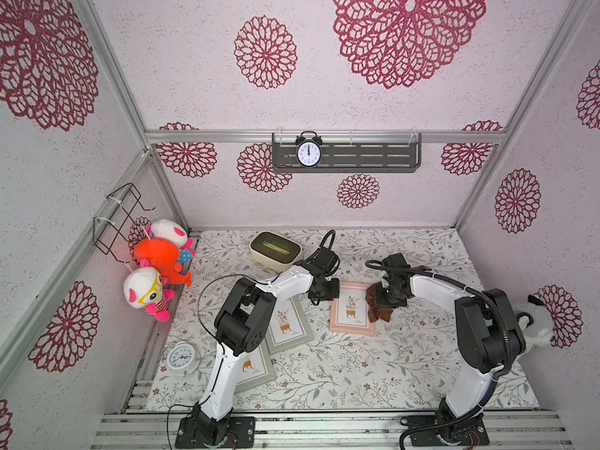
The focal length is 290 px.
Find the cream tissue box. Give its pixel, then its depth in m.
(268, 251), 1.079 m
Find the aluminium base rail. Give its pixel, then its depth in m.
(530, 431), 0.771 m
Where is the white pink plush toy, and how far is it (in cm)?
(168, 230), 95.8 cm
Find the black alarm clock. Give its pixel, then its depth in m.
(309, 144), 0.907 m
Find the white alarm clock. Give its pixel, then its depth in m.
(183, 358), 0.848 m
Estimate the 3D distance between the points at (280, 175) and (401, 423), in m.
0.892
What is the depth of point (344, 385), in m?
0.838
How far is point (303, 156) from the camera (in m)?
0.919
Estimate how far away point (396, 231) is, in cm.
124.2
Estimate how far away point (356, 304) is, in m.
0.996
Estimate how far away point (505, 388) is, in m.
0.828
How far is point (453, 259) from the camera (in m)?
1.139
